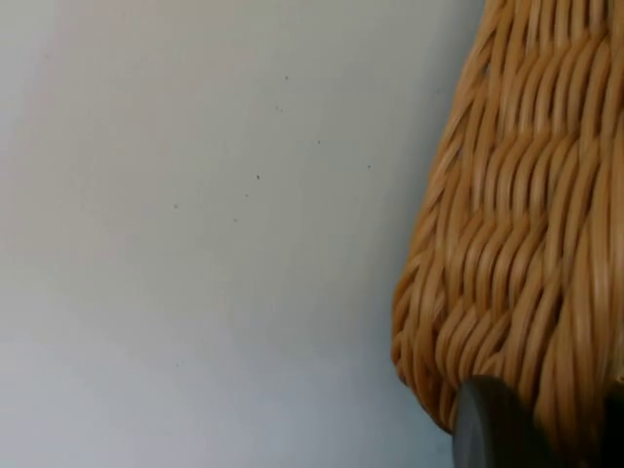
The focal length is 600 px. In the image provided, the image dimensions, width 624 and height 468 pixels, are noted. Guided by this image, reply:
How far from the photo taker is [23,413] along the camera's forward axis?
0.549ft

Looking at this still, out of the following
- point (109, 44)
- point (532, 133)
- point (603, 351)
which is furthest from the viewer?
point (109, 44)

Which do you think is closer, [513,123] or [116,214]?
[513,123]

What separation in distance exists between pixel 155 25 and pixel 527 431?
156 millimetres

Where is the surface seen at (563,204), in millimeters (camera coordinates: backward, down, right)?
(-126, -8, 52)

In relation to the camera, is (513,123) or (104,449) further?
(104,449)

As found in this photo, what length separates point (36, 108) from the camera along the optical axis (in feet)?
0.539

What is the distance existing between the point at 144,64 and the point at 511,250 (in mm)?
121

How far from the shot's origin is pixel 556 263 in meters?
0.124

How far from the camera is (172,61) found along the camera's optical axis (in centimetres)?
18.9

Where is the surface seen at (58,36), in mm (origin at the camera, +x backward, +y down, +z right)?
(-167, -57, -71)

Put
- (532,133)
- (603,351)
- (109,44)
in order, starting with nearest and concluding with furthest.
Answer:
(603,351), (532,133), (109,44)

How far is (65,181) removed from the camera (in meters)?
0.171

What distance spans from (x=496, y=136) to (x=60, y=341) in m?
0.132

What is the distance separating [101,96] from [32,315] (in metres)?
0.066

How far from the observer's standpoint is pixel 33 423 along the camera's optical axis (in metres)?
0.169

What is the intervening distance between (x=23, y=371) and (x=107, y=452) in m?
0.036

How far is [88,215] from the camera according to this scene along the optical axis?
6.91 inches

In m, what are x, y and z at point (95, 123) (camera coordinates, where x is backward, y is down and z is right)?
(-0.175, -0.035, -0.064)

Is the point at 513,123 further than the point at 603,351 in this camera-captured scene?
Yes

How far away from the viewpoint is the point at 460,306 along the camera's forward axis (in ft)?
0.470

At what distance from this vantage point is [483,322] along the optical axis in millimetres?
137
